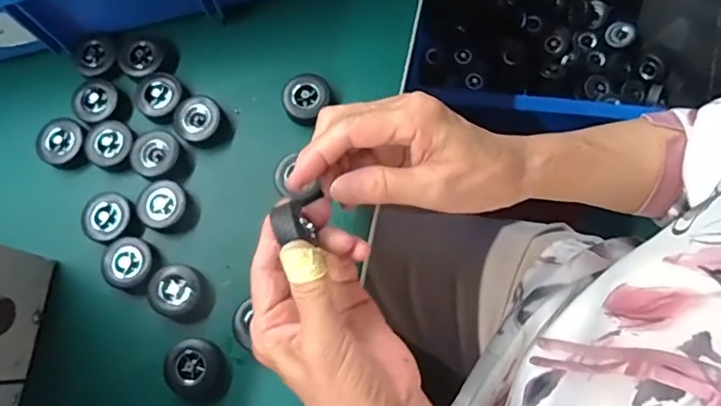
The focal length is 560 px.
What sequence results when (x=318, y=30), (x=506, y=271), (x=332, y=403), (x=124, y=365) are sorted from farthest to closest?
(x=506, y=271) → (x=318, y=30) → (x=124, y=365) → (x=332, y=403)

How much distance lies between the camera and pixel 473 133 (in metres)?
0.333

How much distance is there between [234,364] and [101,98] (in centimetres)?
22.8

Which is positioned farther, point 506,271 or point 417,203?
point 506,271

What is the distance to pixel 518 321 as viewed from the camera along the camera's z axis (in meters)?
0.473

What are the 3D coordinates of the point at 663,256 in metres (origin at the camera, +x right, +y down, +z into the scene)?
(0.180, 0.032, 0.331)

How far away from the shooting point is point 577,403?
329 mm

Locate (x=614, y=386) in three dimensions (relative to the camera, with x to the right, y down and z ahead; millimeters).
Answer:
(138, 100, 303)

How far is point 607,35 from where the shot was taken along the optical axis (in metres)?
0.702

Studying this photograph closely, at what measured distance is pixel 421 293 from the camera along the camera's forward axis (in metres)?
0.579

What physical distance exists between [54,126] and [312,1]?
22.2 centimetres

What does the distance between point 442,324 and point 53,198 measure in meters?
0.374

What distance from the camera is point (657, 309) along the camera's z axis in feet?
1.000

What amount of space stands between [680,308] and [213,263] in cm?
29.9

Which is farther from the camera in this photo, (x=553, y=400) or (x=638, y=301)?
(x=553, y=400)

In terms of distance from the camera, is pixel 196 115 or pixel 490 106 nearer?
pixel 196 115

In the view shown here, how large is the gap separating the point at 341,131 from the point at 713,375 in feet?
0.715

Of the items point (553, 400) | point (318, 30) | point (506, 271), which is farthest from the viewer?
point (506, 271)

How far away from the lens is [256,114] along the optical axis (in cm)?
44.0

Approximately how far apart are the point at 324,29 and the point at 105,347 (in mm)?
292

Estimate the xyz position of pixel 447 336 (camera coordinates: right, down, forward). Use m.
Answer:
(0.089, 0.136, 0.569)

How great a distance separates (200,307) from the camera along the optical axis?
0.398 metres

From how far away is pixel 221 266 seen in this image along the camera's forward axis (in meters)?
0.406
